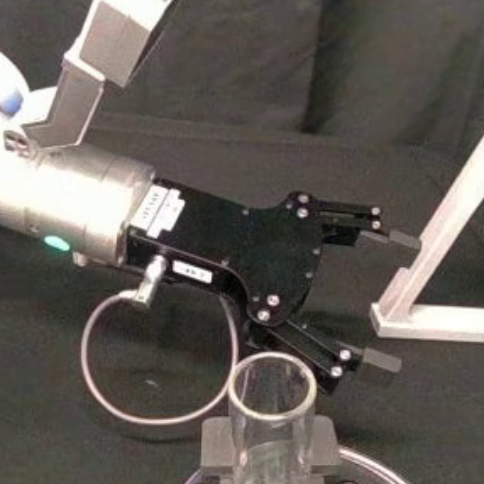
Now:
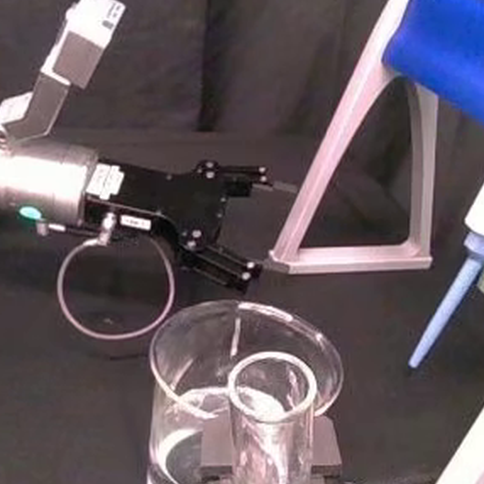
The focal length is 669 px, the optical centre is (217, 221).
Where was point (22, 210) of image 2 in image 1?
[47, 239]
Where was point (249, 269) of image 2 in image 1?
[342, 362]
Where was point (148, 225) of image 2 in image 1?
[208, 278]
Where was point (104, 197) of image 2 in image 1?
[152, 233]
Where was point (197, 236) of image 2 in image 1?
[273, 303]
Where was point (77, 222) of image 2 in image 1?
[116, 261]
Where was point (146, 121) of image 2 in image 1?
[242, 114]
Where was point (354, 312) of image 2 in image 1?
[479, 403]
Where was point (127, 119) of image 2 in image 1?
[221, 111]
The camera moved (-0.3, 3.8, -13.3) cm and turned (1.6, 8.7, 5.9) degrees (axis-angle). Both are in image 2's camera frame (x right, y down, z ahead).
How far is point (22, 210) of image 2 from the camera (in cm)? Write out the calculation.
In image 1: (47, 239)
Lens distortion: small
Without the rotation = (47, 239) rotated by (-1.6, -8.7, -5.9) degrees = (-63, 283)
Parallax in x = -63 - 22 = -85 px
Pixels from centre = -63 - 217 = -280 px
Depth = (focal length × move right - pixels from centre × move ahead) / parallax = (669 × (-0.3) - (-280) × (-13.3)) / (-85) = (-200.7 - 3724) / (-85) = -3924.7 / (-85) = 46.2 cm
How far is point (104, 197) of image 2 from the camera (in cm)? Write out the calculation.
In image 1: (152, 233)
Lens distortion: small
Without the rotation = (152, 233) rotated by (-1.6, -8.7, -5.9) degrees = (50, 264)
Parallax in y = 264 - 197 = 67 px
Pixels from centre = 264 - 221 = 43 px
Depth = (focal length × move down - pixels from centre × move ahead) / parallax = (669 × 3.8 - 43 × (-13.3)) / 67 = (2542.2 - (-571.9)) / 67 = 3114.1 / 67 = 46.5 cm
